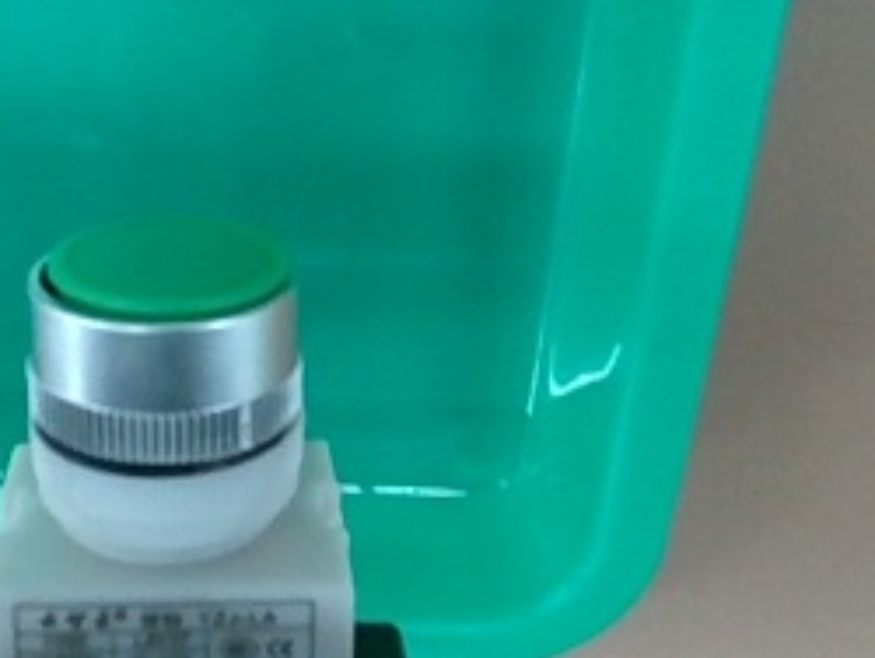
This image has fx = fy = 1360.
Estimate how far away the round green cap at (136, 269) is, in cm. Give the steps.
Physical span ≈ 2.4 cm
Edges: (43, 269), (288, 269)
Span in the image = 288 - 43 = 245 px
Depth = focal length · physical span / span in the image = 1360 · 2.4 / 245 = 13.3 cm
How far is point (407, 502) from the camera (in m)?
0.288
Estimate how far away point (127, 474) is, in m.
0.126
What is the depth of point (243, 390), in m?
0.125
